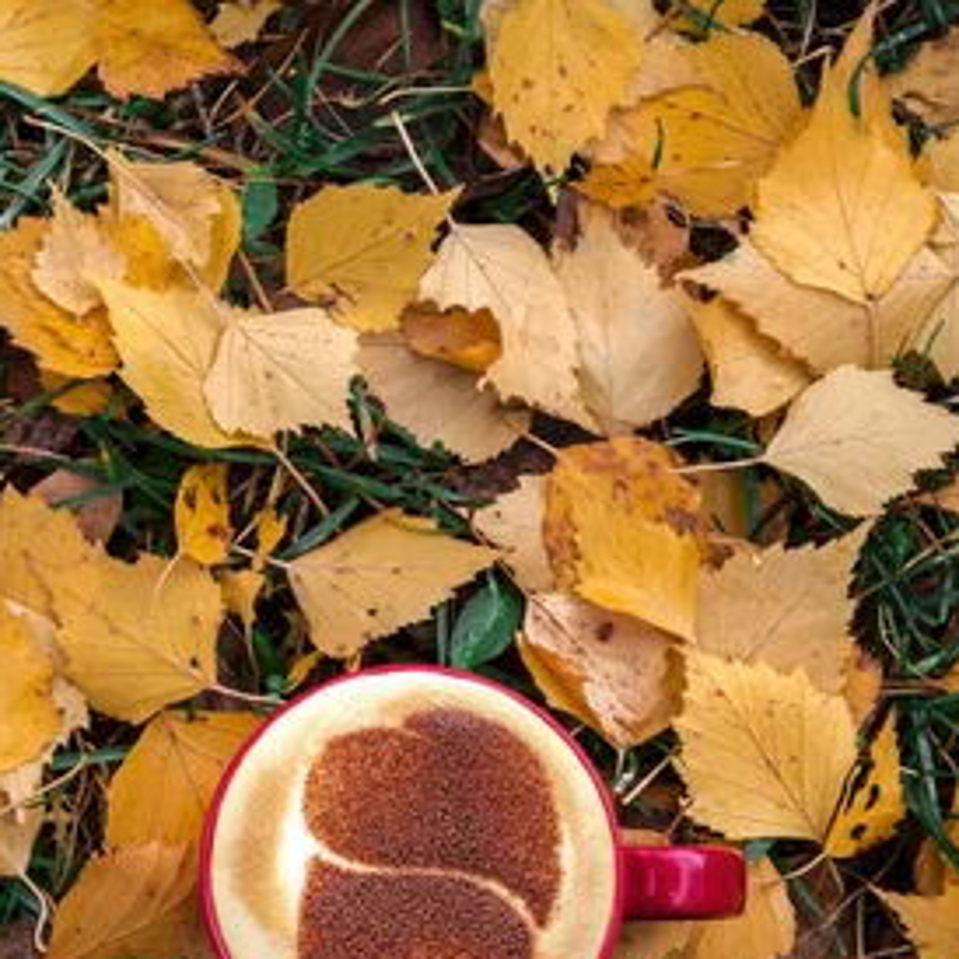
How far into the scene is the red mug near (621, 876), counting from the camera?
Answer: 65.4cm
